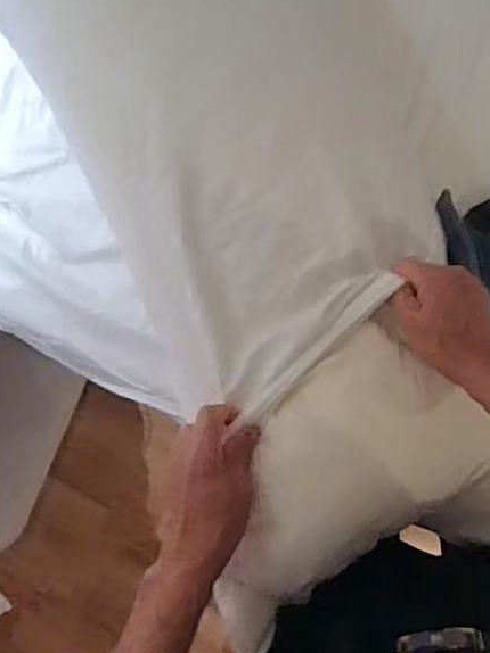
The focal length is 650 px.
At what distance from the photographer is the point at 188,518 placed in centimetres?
53.3

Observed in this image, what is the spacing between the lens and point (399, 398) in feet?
1.834

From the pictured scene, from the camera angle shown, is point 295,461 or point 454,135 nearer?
point 295,461

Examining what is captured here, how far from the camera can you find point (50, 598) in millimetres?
1575

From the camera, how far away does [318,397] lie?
56.9 centimetres

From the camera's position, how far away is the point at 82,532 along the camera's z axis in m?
1.586

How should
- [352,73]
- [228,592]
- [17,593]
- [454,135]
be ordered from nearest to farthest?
[228,592]
[352,73]
[454,135]
[17,593]

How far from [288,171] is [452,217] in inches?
7.69

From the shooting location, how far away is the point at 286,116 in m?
0.610

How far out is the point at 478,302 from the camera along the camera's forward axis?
54.5 centimetres

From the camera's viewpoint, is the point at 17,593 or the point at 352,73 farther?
the point at 17,593

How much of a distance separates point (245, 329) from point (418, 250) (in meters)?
0.189

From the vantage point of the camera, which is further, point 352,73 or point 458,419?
point 352,73

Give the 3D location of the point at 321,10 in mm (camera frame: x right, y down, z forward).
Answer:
(85, -350, 698)

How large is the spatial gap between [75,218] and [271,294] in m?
0.421

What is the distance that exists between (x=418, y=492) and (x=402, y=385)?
10.0cm

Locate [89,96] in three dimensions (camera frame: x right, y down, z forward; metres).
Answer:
(-0.148, -0.223, 0.638)

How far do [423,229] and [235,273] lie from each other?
200mm

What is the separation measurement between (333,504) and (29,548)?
3.942 feet

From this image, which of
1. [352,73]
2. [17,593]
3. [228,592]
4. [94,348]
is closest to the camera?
[228,592]

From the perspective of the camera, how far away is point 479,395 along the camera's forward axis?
49.3 centimetres

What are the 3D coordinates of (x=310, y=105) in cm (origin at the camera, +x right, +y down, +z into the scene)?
(6.4, -21.5, 61.8)

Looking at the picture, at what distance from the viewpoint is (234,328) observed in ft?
1.957
